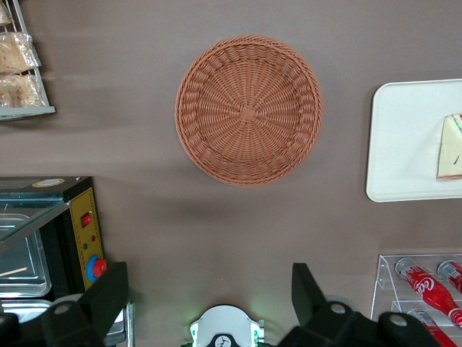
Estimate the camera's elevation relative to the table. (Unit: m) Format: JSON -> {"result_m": 0.625}
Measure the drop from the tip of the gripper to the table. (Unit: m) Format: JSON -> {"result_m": 0.483}
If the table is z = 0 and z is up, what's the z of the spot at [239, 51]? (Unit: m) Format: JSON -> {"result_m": 0.037}
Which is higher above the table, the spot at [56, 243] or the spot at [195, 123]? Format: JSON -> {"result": "spot at [56, 243]"}
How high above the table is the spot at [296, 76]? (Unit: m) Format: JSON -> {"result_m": 0.034}
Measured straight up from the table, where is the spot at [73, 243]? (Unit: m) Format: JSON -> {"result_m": 0.121}
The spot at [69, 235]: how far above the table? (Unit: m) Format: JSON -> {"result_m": 0.125}
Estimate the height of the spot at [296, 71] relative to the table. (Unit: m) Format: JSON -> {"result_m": 0.040}
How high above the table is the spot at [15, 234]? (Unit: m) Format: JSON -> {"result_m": 0.257}
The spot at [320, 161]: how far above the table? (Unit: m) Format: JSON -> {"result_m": 0.000}
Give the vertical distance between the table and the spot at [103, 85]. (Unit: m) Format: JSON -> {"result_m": 0.000}
